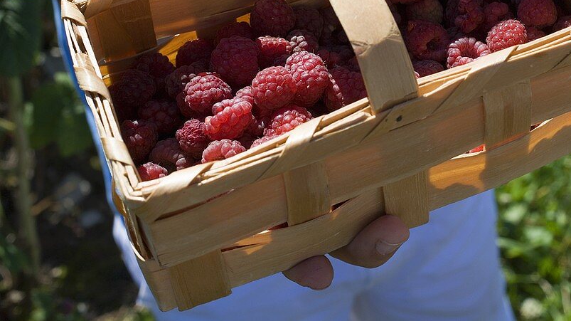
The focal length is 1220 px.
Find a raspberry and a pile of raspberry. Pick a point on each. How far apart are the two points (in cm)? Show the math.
Raspberry: pixel (307, 77), depth ≈ 52.0 cm
Pile of raspberry: pixel (321, 55), depth ≈ 54.8 cm
Offset in the image plane ≈ 1.0 cm
Depth offset = 54.8 − 52.0 = 2.8 cm
Distance = √(offset in the image plane² + depth offset²) = √(1.0² + 2.8²) = 3.0 cm
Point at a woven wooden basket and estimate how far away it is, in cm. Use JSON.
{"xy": [400, 108], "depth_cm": 47.7}
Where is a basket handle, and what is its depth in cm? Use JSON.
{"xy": [355, 3], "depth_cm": 47.9}
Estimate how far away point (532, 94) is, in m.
0.510
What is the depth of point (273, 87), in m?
0.519
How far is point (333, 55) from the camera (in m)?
0.550
